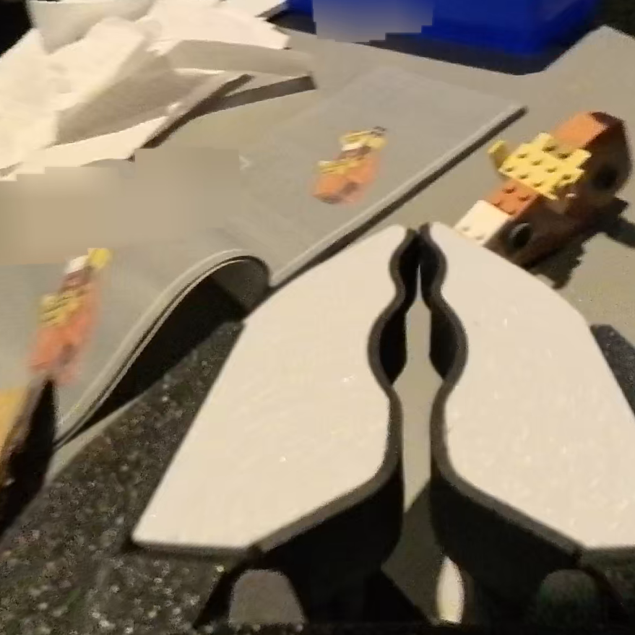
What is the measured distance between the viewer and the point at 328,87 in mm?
409

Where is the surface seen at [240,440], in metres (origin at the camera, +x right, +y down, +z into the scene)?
(-0.009, 0.016, 0.079)

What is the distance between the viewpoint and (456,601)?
163mm

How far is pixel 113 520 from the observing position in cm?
7.2

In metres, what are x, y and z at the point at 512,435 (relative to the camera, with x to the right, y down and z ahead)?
(0.026, 0.015, 0.073)

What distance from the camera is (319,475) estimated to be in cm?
7.3

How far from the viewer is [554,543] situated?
61 millimetres

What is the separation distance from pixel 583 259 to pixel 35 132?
36.4 centimetres

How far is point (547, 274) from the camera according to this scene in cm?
23.0

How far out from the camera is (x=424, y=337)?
22.9 cm

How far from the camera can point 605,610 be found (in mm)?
56

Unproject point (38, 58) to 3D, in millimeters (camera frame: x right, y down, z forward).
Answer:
(-195, -188, 450)

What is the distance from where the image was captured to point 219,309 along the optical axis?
27.6 centimetres

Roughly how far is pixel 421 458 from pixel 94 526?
139 mm
